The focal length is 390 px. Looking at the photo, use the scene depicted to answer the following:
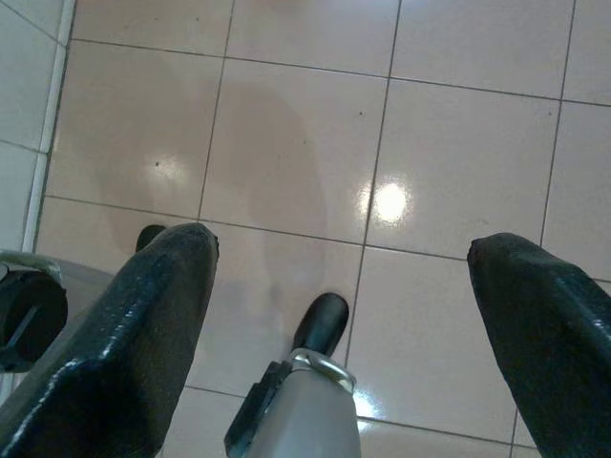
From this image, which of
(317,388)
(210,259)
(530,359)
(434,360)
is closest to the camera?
(530,359)

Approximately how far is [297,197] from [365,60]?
28.2 cm

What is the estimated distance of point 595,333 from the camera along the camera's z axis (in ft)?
0.199

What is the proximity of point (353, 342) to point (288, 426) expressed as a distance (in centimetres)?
49.1

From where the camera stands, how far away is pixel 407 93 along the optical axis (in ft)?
2.329

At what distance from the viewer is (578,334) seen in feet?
0.202

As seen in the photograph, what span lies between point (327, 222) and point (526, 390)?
0.631m

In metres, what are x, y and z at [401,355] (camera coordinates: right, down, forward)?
(0.171, 0.235, 0.692)

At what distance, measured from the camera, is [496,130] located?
2.300 feet

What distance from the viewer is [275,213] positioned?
2.340 ft

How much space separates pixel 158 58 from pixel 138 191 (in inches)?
10.09

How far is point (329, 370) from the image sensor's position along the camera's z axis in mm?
319

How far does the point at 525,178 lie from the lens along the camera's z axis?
27.40 inches

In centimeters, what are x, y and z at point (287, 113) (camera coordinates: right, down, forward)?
(-3.4, -20.7, 71.9)

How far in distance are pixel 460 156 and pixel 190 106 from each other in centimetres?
50.9

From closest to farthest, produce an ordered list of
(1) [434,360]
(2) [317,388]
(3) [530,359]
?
(3) [530,359] < (2) [317,388] < (1) [434,360]

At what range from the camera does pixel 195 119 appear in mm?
728

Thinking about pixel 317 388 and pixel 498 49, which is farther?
pixel 498 49

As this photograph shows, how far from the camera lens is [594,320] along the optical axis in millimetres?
61

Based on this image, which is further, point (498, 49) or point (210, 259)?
point (498, 49)

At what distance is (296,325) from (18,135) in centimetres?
60.0

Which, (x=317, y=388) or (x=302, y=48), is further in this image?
(x=302, y=48)

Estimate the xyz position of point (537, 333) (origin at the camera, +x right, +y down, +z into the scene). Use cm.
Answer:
(4.2, 2.0, 7.1)
